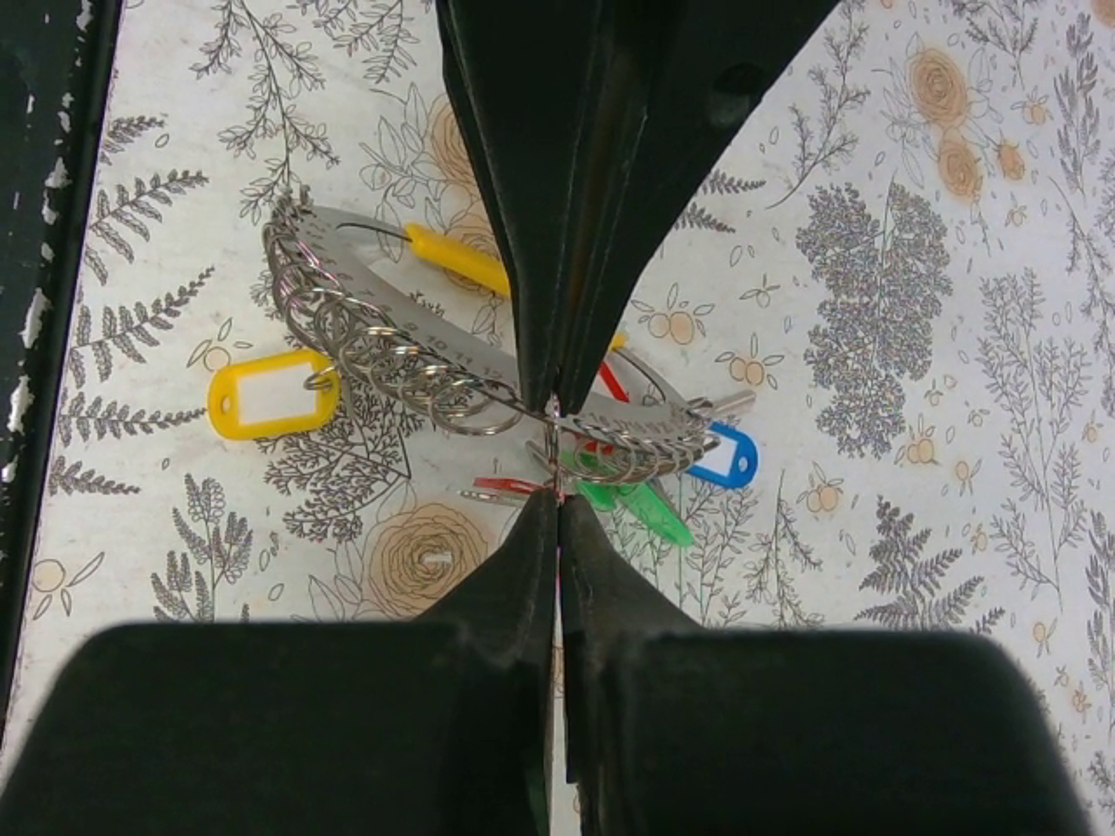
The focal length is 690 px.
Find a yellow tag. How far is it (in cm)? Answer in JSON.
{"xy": [262, 399], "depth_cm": 19.0}
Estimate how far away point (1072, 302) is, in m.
0.348
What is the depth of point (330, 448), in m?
0.211
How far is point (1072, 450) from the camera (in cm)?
33.7
